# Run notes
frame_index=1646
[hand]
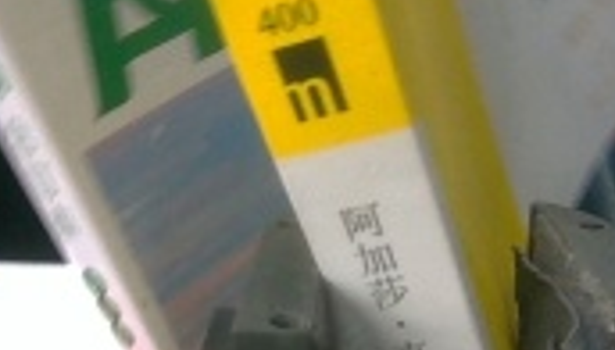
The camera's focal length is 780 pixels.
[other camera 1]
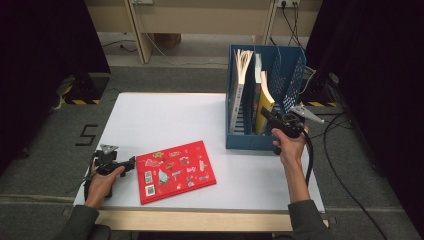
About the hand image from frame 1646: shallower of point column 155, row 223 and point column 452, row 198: point column 452, row 198
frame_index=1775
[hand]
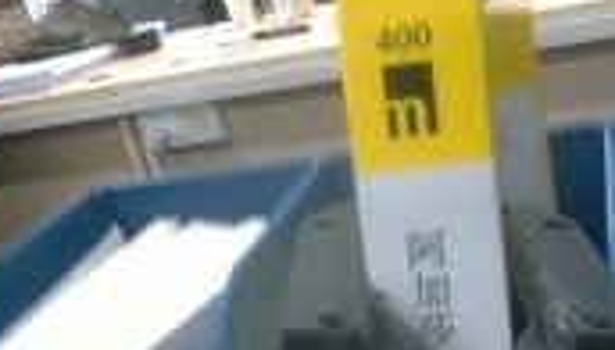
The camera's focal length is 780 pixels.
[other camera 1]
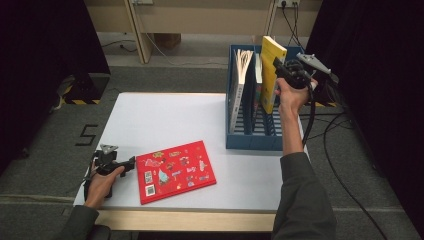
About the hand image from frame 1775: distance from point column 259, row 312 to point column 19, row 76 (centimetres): 173.1
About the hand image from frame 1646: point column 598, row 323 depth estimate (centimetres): 7.6
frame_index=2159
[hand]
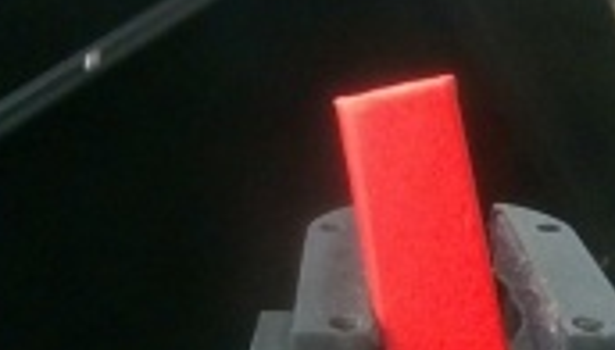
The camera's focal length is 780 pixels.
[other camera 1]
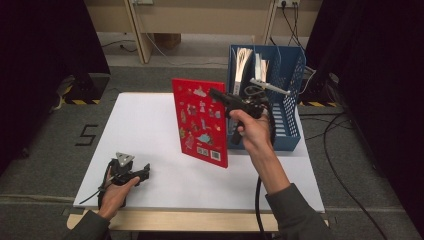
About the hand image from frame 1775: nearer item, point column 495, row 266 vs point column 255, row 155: point column 495, row 266
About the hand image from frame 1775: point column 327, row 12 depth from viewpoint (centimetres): 179.6
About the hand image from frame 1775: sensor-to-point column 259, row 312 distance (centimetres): 18.0
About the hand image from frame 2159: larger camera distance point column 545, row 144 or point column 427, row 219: point column 545, row 144
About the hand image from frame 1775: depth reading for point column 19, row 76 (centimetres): 177.7
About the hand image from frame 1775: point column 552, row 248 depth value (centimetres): 9.2
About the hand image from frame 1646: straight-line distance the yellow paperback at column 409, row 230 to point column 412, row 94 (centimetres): 1.5
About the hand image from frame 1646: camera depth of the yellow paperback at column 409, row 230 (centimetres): 8.5
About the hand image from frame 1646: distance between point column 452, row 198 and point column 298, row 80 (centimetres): 2.1
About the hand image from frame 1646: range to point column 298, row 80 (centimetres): 8.2
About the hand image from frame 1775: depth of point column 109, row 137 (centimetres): 167.3
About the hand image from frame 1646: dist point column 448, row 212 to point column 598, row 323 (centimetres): 1.9
